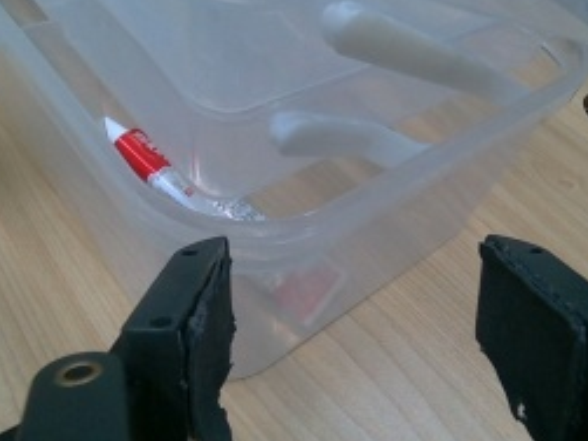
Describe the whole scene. A translucent bin sits on a light wood-grain surface, with a red-and-white tube inside it and two whitish, rounded, handle-like shapes toward the right. Two black gripper fingers reach in from the bottom of the view.
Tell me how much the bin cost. Can't tell from the photo
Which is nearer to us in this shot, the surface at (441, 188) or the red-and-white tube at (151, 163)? surface at (441, 188)
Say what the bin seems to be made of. Translucent plastic
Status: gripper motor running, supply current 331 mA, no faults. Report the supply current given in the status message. The supply current is 331 mA.
